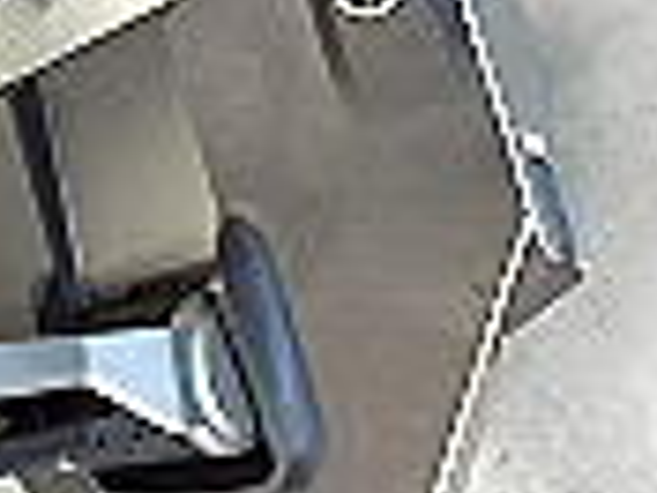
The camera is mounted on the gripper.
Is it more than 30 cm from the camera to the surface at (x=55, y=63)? Yes
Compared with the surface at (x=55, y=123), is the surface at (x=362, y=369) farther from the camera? No
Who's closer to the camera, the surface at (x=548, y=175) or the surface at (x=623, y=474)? surface at (x=548, y=175)
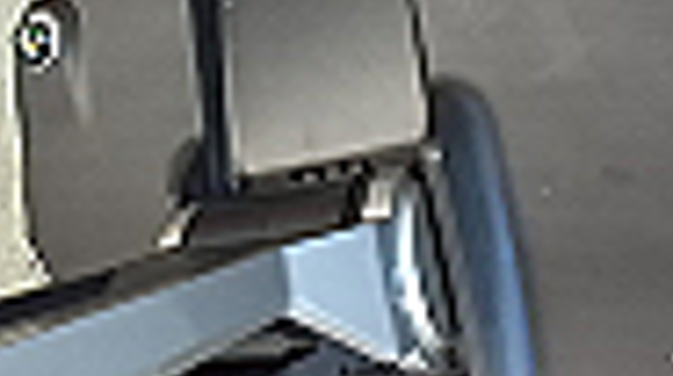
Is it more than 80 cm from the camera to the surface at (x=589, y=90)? No
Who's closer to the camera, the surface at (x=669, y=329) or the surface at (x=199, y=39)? surface at (x=669, y=329)
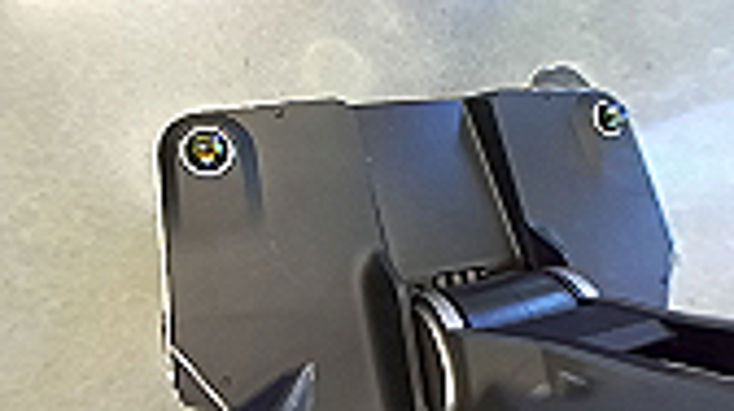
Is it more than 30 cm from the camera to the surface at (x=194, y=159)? Yes
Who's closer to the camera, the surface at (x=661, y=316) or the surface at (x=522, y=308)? surface at (x=661, y=316)
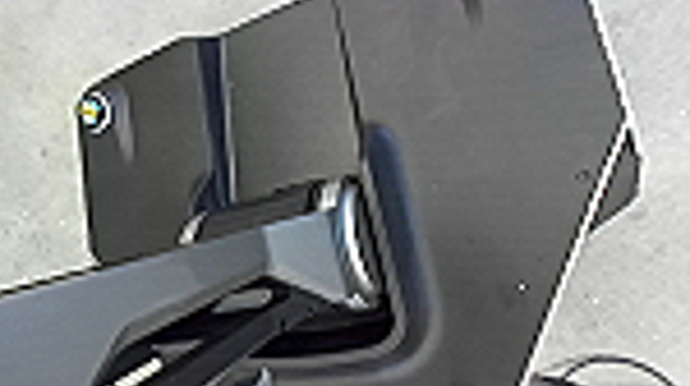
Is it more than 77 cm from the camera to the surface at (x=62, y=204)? Yes
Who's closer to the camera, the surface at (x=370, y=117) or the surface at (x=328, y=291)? surface at (x=328, y=291)
